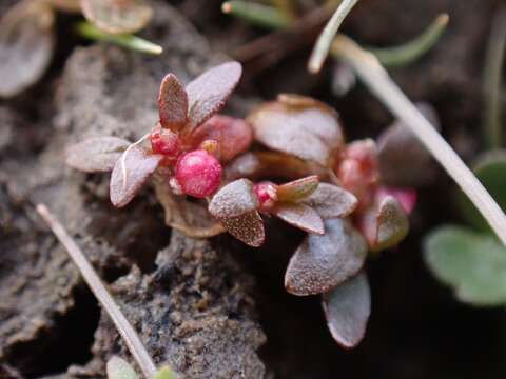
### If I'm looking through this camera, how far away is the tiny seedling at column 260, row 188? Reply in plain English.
The tiny seedling at column 260, row 188 sits 3.8 cm from the camera.

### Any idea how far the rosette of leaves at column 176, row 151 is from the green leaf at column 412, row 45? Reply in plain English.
The segment joining the rosette of leaves at column 176, row 151 and the green leaf at column 412, row 45 has a length of 1.4 cm.

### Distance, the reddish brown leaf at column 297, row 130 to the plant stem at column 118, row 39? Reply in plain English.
The real-world distance between the reddish brown leaf at column 297, row 130 and the plant stem at column 118, row 39 is approximately 0.9 cm.

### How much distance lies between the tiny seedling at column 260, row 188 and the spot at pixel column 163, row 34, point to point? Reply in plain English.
The spot at pixel column 163, row 34 lies at a distance from the tiny seedling at column 260, row 188 of about 1.0 cm.

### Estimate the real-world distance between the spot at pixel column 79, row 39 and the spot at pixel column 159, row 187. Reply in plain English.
Straight-line distance, the spot at pixel column 79, row 39 to the spot at pixel column 159, row 187: 1.0 cm.

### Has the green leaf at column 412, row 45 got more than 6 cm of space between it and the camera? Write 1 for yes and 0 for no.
0

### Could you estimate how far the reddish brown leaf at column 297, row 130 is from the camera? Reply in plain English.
Along the camera's viewing axis, the reddish brown leaf at column 297, row 130 is 4.0 cm out.

